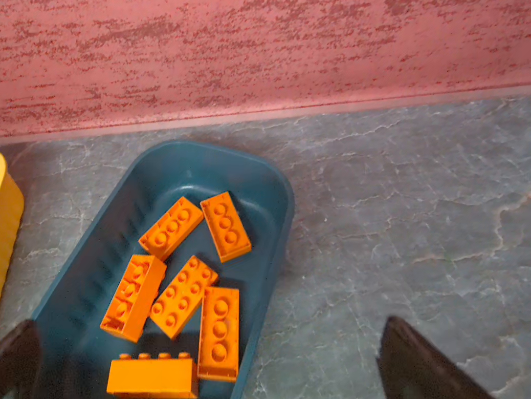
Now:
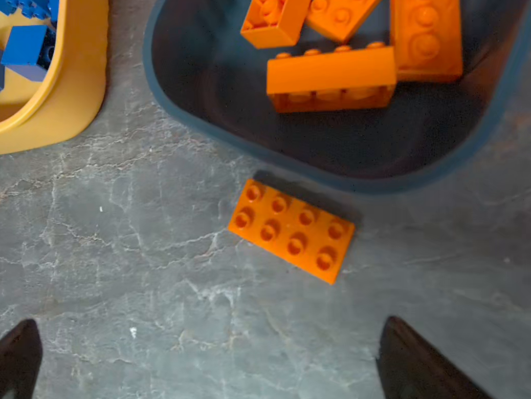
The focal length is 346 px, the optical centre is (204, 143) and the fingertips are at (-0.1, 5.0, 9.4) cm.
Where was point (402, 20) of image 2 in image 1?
[206, 329]
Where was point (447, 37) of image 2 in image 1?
[231, 346]
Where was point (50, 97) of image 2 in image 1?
out of view
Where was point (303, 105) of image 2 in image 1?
[139, 396]
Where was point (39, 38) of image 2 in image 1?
out of view
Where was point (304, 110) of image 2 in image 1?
[141, 398]
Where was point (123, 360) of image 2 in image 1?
out of view
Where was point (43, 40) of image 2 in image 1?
out of view
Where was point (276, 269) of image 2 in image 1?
out of view
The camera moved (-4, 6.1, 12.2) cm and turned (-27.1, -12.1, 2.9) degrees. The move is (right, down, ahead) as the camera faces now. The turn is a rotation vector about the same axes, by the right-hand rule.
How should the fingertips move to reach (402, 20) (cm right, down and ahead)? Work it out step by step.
In image 1: (206, 329)
Lens distortion: small, but non-square pixels can throw off triangulation
Depth ≈ 19.3 cm
Right of the camera ≈ 11.0 cm
Down from the camera ≈ -6.4 cm
Offset = (right, down, depth) - fingertips = (11.0, -6.4, 19.3) - (-0.1, 5.0, 9.4) = (11.1, -11.4, 9.9) cm
If I closed now, would that point be between the fingertips? no
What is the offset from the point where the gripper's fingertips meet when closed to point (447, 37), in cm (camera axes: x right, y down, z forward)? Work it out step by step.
In image 1: (231, 346)
Lens distortion: small
Without the rotation = (231, 346) rotated by (27.1, 12.1, -2.9) degrees = (304, 163)
Shift in x = 304 - 447 = -143 px
Pixels from centre = 304 - 204 = 100 px
Depth = (focal length · move right - pixels from centre · move ahead) / shift = (346 · (-4) - 100 · 12.2) / (-143) = (-1384 - 1220) / (-143) = -2604 / (-143) = 18.2 cm
Right of the camera ≈ 12.8 cm
Down from the camera ≈ -5.3 cm
Offset = (right, down, depth) - fingertips = (12.8, -5.3, 18.2) - (-0.1, 5.0, 9.4) = (12.9, -10.3, 8.8) cm
If I closed now, would that point be between the fingertips? no
